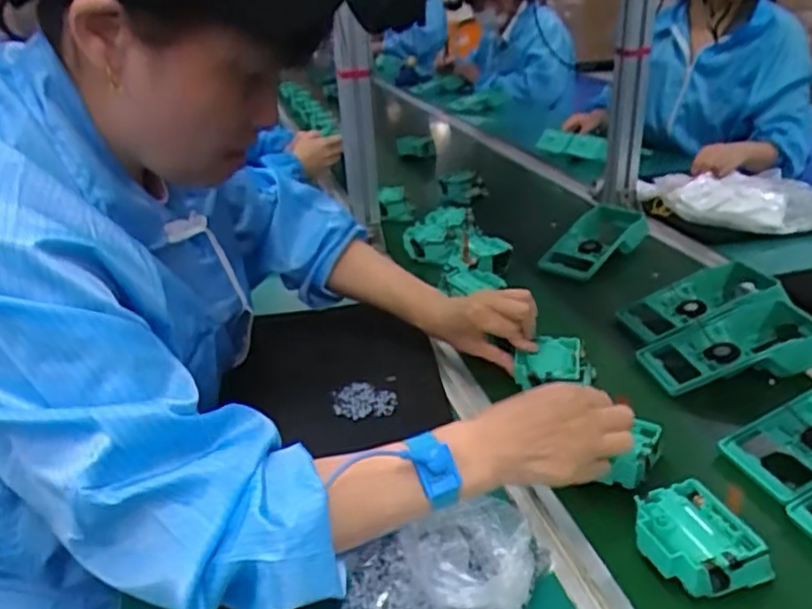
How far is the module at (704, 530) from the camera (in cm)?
47.8
